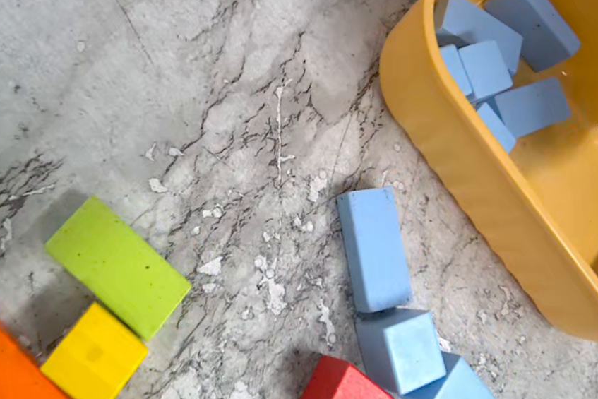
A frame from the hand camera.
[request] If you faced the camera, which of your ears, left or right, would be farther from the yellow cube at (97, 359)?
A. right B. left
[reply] B
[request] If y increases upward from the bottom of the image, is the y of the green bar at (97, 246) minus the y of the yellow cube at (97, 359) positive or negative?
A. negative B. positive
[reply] B
